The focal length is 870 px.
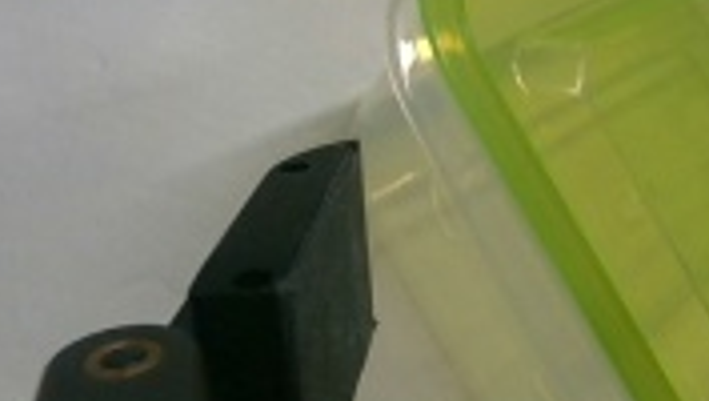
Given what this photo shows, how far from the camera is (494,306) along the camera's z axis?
0.508 feet

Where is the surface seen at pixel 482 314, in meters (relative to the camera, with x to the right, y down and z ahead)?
(0.023, 0.020, 0.153)

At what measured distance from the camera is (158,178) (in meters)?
0.135

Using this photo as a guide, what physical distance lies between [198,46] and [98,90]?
0.060ft

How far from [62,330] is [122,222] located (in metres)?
0.017

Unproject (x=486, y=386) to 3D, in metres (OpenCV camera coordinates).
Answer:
(0.023, 0.032, 0.149)

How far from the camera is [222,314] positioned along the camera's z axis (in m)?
0.071

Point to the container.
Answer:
[690,58]

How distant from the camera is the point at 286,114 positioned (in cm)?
14.9

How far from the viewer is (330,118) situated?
15.3cm

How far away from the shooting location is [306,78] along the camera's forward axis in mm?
154

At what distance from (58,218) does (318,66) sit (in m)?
0.052

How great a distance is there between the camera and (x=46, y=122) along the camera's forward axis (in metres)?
0.131

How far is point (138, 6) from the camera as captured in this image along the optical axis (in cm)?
14.4
